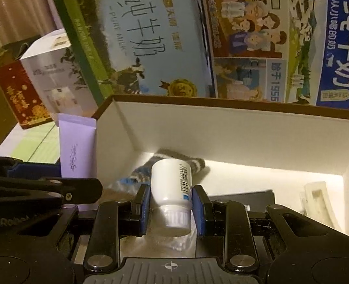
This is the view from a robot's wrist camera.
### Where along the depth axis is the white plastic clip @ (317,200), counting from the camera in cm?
approx. 25.5 centimetres

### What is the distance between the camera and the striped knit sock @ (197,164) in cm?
approx. 33.0 centimetres

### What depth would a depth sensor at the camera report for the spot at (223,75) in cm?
approx. 39.0 centimetres

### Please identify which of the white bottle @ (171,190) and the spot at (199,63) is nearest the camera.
the white bottle @ (171,190)

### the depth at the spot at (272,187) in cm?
approx. 30.8 centimetres

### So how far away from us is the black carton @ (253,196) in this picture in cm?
approx. 23.2 centimetres

